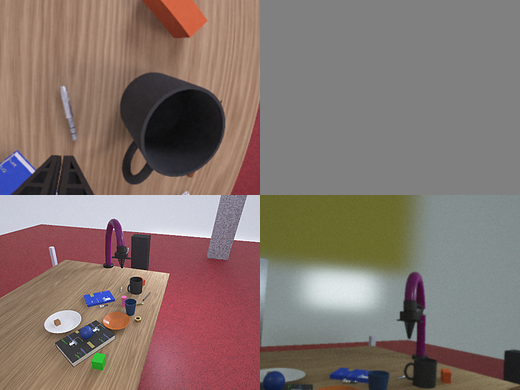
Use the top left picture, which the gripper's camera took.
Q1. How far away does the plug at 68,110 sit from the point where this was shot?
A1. 23.8 centimetres

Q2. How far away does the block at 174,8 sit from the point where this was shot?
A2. 21.0 centimetres

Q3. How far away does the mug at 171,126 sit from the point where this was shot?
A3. 27.9 centimetres

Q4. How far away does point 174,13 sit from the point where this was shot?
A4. 21.1 centimetres

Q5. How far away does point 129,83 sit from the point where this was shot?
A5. 25.8 centimetres

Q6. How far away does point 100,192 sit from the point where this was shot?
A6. 28.3 centimetres

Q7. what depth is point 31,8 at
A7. 21.3 centimetres

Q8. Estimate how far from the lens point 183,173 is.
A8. 19.5 centimetres

